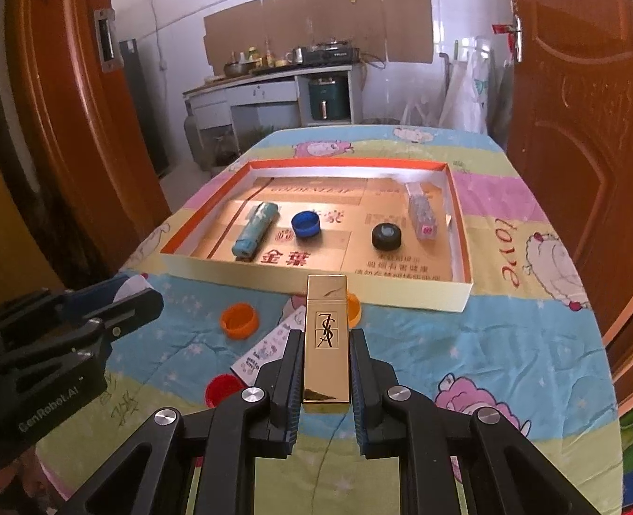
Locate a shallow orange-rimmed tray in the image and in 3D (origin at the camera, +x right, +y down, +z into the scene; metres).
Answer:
[405,296], at (0.068, 0.030, 0.215)

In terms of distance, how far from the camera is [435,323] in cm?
20.6

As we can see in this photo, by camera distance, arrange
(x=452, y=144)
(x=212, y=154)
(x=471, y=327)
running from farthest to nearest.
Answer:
1. (x=212, y=154)
2. (x=452, y=144)
3. (x=471, y=327)

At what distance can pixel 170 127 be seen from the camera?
2439mm

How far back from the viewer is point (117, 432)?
159 mm

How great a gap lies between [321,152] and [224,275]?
346 millimetres

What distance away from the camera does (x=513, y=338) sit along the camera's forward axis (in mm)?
182

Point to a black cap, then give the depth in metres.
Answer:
[387,237], 0.272 metres

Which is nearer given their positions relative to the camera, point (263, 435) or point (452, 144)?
point (263, 435)

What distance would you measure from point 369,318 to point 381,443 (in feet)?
0.52

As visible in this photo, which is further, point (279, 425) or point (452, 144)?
point (452, 144)

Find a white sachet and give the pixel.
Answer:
(264,355)

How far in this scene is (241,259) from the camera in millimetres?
299

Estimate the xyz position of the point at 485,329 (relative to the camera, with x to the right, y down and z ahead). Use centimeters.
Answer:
(13.1, 5.6, 19.4)

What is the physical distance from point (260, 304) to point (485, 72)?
60.54 inches

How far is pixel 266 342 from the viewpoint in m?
0.21

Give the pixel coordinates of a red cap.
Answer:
(221,390)

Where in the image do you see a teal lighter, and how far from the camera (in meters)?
[257, 228], 0.313 meters

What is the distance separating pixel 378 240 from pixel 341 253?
0.04 meters

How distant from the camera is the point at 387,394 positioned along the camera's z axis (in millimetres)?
77

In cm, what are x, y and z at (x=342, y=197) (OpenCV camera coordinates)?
(3.2, -7.5, 35.8)

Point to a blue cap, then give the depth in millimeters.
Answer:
(306, 225), 306 millimeters

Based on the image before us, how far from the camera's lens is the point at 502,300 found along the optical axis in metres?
0.21
